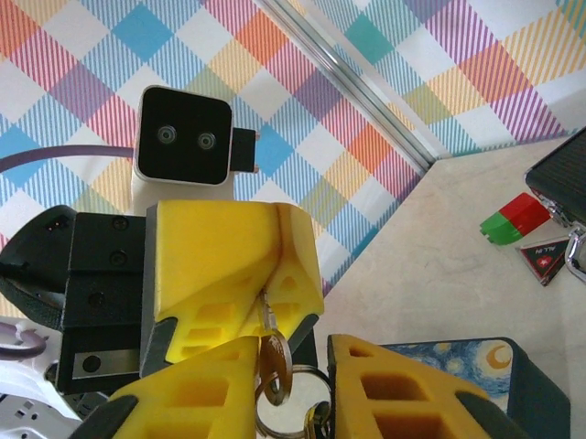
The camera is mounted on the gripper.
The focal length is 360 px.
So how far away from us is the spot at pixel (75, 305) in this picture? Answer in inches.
5.2 inches

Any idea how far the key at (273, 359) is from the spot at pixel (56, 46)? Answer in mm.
849 millimetres

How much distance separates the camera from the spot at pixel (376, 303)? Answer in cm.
59.5 centimetres

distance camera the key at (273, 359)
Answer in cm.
8.4 centimetres

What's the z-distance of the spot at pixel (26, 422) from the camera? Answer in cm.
37.2 centimetres

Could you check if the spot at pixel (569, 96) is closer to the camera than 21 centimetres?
nope

